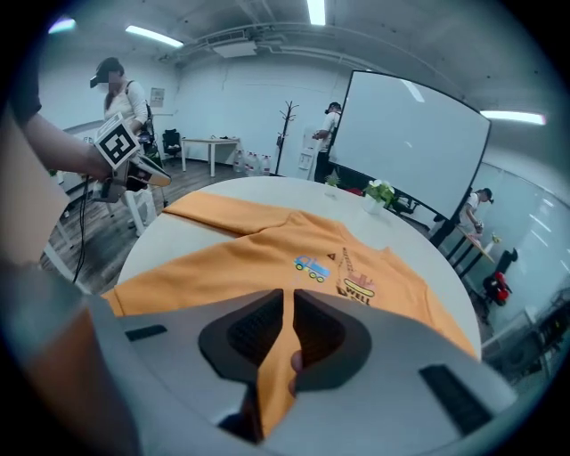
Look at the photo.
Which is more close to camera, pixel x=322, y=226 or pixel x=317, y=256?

Between pixel x=317, y=256 and pixel x=322, y=226, the nearer to the camera turns out to be pixel x=317, y=256.

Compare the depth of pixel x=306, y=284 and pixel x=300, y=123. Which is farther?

Depth comparison of pixel x=306, y=284 and pixel x=300, y=123: the farther is pixel x=300, y=123.

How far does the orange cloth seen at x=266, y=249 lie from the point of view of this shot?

The orange cloth seen at x=266, y=249 sits 0.224 m from the camera.

